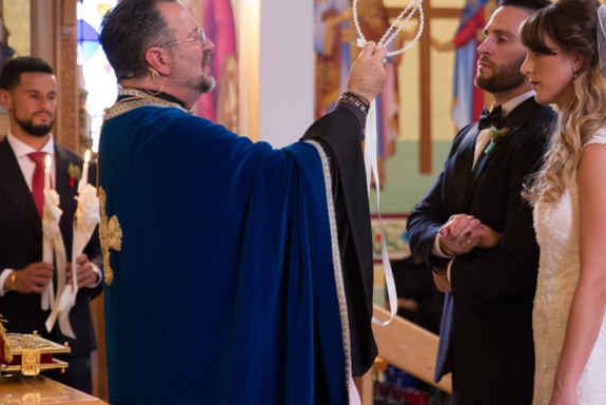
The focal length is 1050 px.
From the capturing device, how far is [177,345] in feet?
8.87

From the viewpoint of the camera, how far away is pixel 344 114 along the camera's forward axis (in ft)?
8.96

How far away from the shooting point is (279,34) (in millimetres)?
5122

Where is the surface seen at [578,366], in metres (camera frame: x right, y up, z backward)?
(0.69, -0.41, -2.61)

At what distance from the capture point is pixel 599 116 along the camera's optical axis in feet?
8.97

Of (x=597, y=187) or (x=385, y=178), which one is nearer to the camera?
(x=597, y=187)

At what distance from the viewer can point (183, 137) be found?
271cm

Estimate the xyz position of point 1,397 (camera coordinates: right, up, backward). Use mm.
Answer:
(-721, -465, -2585)

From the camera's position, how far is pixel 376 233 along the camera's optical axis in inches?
368

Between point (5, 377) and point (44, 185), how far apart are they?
1450 millimetres

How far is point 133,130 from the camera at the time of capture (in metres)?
2.80

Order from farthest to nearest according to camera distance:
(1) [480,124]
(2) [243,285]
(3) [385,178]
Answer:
(3) [385,178], (1) [480,124], (2) [243,285]

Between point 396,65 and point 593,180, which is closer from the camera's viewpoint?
point 593,180

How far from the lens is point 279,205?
8.69ft

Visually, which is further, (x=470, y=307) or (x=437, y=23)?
(x=437, y=23)

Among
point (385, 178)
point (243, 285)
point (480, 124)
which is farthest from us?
point (385, 178)

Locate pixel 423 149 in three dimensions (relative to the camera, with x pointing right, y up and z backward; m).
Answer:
(1.12, 0.50, -9.74)

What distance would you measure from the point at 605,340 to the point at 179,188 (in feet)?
3.87

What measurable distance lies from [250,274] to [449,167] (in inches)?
41.9

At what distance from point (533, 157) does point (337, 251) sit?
70cm

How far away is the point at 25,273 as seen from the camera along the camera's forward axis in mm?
3952

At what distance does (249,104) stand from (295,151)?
2720 millimetres

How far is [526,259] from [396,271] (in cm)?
546
